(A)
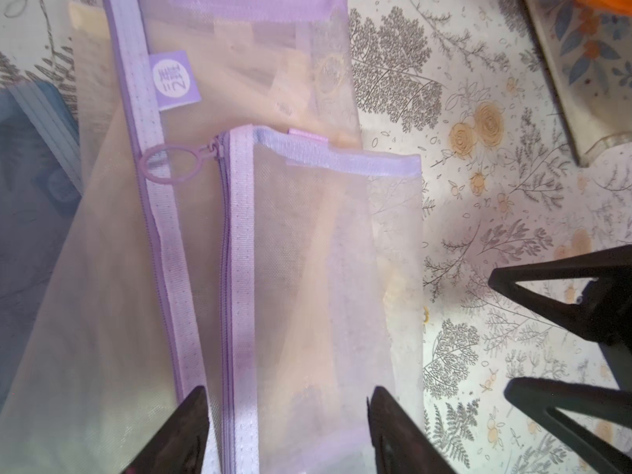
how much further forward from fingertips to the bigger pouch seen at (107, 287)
Roughly 1.9 in
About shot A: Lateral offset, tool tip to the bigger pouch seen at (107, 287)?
3.7 in to the left
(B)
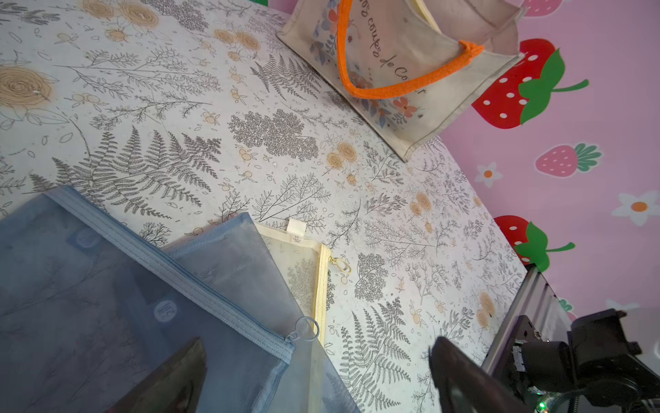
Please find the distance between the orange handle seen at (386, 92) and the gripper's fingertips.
Roughly 13.3 in
